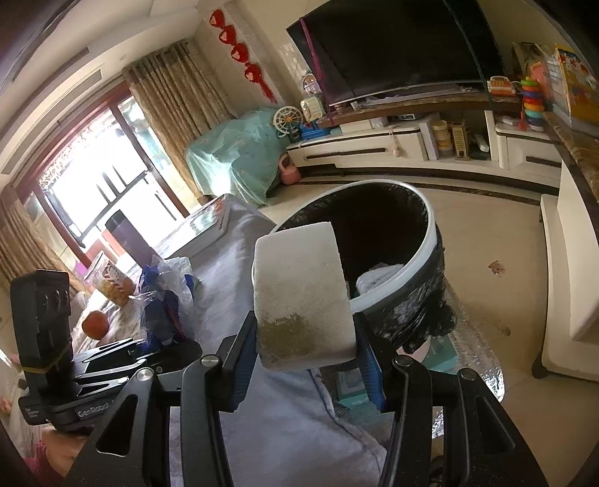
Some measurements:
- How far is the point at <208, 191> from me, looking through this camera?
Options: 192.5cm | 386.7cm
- 192.5cm
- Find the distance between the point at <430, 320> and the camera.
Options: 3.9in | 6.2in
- 6.2in
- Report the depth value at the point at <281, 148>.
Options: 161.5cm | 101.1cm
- 161.5cm
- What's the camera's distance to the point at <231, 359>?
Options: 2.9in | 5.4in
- 2.9in
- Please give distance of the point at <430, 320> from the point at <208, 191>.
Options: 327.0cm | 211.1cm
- 211.1cm
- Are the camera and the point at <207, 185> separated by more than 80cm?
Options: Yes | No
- Yes
